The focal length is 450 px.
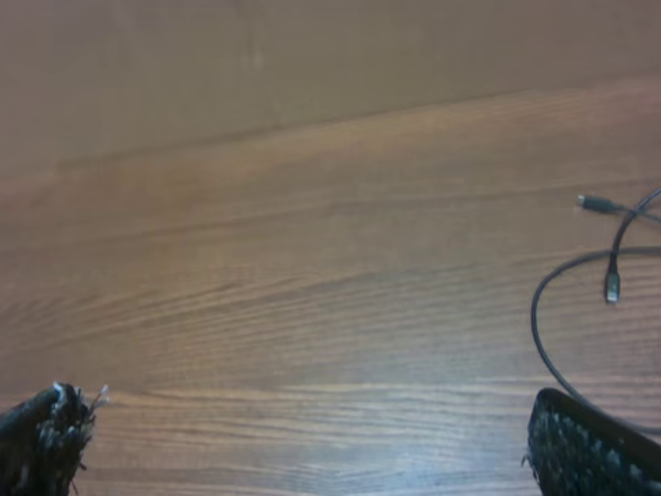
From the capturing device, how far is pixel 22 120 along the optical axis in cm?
63.9

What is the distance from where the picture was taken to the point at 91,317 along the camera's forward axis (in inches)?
20.46

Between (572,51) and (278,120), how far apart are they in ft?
1.249

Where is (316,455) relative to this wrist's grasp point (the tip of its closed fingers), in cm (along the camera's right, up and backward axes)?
(-0.9, -14.4, -28.9)

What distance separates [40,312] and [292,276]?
1.070 ft

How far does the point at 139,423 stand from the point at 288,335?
16.9cm

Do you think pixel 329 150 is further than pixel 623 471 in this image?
Yes

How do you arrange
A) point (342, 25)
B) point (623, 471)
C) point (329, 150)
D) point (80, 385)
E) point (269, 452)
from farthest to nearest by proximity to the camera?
point (329, 150)
point (342, 25)
point (80, 385)
point (269, 452)
point (623, 471)

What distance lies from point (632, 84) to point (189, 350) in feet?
2.000

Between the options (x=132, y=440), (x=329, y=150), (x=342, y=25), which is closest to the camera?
(x=132, y=440)

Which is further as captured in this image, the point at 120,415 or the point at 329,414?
the point at 120,415

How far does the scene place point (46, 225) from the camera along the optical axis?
0.634 meters

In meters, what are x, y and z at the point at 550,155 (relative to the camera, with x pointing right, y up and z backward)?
(0.252, 0.107, -0.519)

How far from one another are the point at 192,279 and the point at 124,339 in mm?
99

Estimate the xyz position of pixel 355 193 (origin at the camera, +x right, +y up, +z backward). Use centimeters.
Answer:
(3.1, 6.6, -54.5)

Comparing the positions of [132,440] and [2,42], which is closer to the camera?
[132,440]

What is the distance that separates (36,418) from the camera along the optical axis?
7.6 centimetres

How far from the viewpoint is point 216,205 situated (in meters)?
0.582

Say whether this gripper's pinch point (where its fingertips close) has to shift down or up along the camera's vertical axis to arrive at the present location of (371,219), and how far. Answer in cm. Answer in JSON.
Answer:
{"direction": "up", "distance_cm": 6.7}

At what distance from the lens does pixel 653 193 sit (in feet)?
1.510

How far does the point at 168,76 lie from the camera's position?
0.581 m

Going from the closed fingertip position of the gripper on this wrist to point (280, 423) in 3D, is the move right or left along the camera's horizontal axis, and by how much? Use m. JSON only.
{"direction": "left", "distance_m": 0.042}

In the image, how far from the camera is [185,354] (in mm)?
465

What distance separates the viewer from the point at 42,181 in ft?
2.291

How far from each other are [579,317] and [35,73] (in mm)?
707

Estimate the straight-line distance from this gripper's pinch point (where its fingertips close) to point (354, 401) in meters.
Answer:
0.327

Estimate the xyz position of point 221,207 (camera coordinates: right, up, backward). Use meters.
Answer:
(-0.144, 0.053, -0.581)
